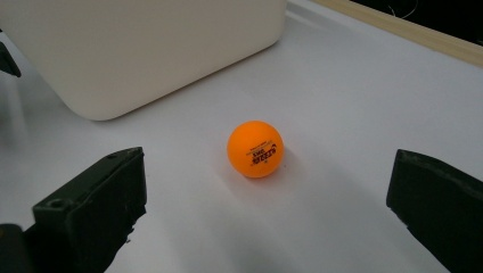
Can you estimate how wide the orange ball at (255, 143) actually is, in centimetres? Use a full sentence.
The real width of the orange ball at (255, 143) is roughly 3.8 cm.
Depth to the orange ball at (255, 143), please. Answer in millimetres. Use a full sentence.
Relative to the camera, the orange ball at (255, 143) sits at a depth of 159 mm.
